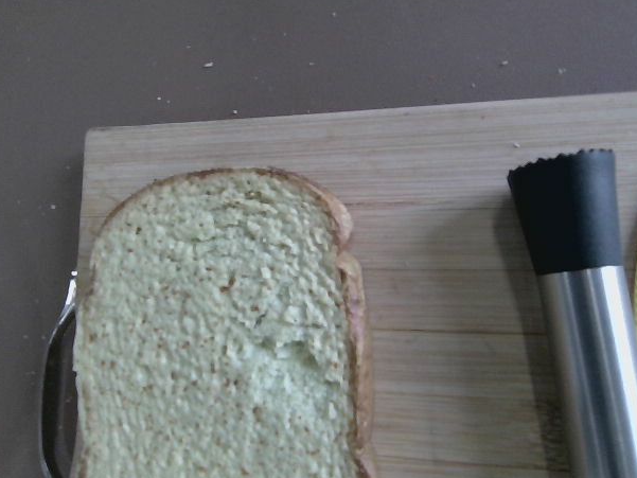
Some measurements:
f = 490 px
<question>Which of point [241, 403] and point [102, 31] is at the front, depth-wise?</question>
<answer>point [241, 403]</answer>
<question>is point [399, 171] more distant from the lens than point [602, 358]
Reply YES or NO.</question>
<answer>YES</answer>
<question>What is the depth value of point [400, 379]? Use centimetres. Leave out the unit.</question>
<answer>18.1</answer>
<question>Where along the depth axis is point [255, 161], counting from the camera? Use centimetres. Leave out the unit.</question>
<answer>20.3</answer>
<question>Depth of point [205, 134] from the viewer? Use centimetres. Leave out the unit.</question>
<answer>21.0</answer>
